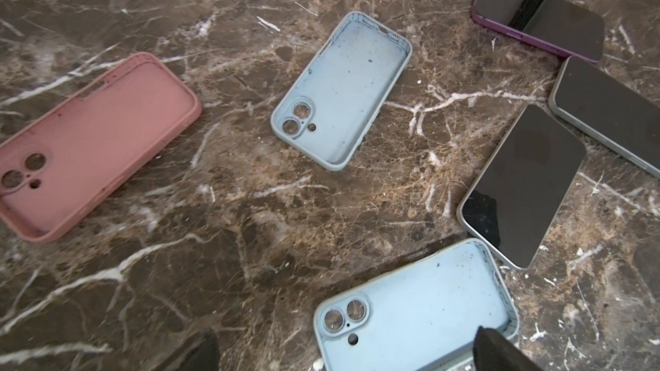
What's the planar correction from the current tool axis to the purple phone @ (538,16) (cm)? Tell me briefly. -> 21.4 centimeters to the right and 12.8 centimeters up should do it.
Which way to the pink case @ (85,147) from the tool tip, left or right? Tell me briefly. -> The pink case @ (85,147)? left.
Estimate how far the silver-edged phone @ (620,117) sits to the left or right of the gripper tips. In cm, please. Tell me briefly. -> Approximately 27.9 centimeters to the right.
How far ahead of your fingertips is the silver-edged phone @ (620,117), counting only the way the gripper faces (cm)? Tell me briefly. -> The silver-edged phone @ (620,117): 20.2 centimeters.
Along the gripper's pointing direction, how far is the fingertip plane from the pink case @ (85,147) (cm)? Tell me briefly. -> Something like 13.8 centimeters.
What's the forward offset of the purple phone @ (538,16) from the fingertips along the tool axis (cm)? Tell me briefly. -> Looks like 27.3 centimeters.
